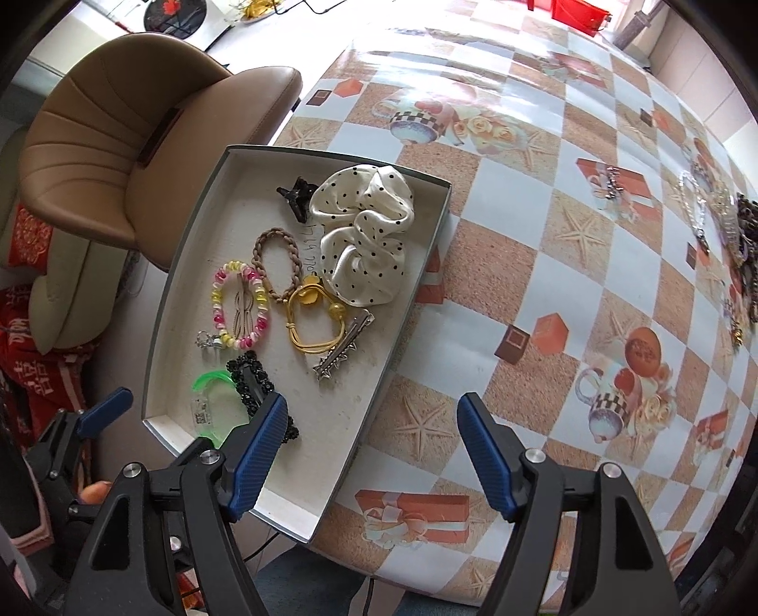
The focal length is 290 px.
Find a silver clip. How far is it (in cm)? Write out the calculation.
Position in the image: (338, 354)
Endpoints: (317, 378), (370, 313)
Size in the image = √((370 - 317)² + (378 - 313)²) = 84 px
Real size ≈ 6.2 cm
Depth = focal length × real size / size in the image = 290 × 6.2 / 84 = 21.4 cm
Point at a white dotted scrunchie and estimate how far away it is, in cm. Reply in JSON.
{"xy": [364, 206], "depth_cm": 17.7}
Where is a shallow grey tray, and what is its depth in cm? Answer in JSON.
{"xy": [240, 204], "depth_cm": 24.2}
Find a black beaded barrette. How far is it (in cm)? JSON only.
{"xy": [254, 385], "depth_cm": 21.7}
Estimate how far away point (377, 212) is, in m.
0.168
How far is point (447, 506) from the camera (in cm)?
20.0
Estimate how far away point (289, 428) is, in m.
0.214
